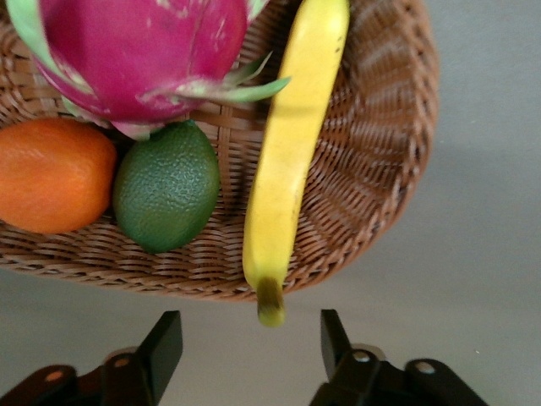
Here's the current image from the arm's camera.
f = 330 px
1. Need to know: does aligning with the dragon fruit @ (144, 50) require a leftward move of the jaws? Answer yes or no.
yes
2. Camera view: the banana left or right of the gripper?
right
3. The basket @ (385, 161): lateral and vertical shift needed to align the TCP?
right by 85 millimetres and up by 81 millimetres
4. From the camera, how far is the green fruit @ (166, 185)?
197 millimetres
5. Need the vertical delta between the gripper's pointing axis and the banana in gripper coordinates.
up by 92 millimetres
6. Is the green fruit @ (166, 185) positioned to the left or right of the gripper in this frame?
left
